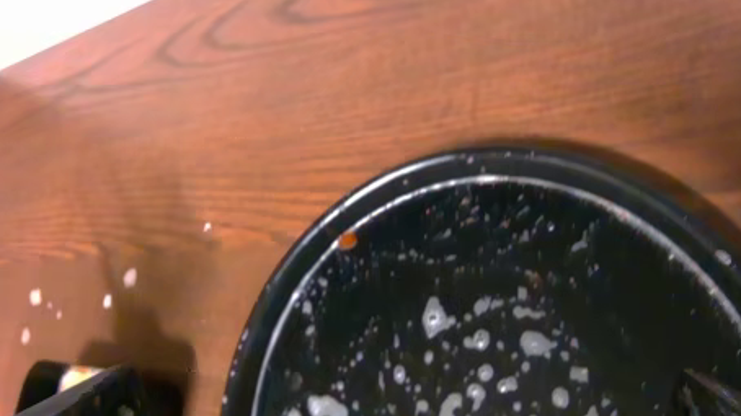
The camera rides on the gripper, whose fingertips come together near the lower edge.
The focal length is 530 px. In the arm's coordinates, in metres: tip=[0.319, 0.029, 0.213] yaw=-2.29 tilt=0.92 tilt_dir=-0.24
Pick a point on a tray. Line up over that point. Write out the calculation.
Tray: at (650, 320)
Where the gripper would land: (622, 414)
Offset right in the image ≈ 0.020 m
Offset up in the image ≈ 0.047 m
Image right, in the arm's axes = (cos(yaw), sin(yaw)) = (cos(-2.29), sin(-2.29)) = (-0.659, -0.752)
Image up, in the arm's axes = (-sin(yaw), cos(yaw)) = (0.752, -0.659)
Move = offset right × image right + offset up × image up = 0.020 × (-0.659, -0.752) + 0.047 × (0.752, -0.659) = (0.022, -0.046) m
New position = tip + move = (0.319, 0.029) + (0.022, -0.046) = (0.341, -0.017) m
Length of the move = √(0.022² + (-0.046)²) = 0.051 m
Lined up before moving (within 0.02 m)? 0.051 ≥ 0.02, so no
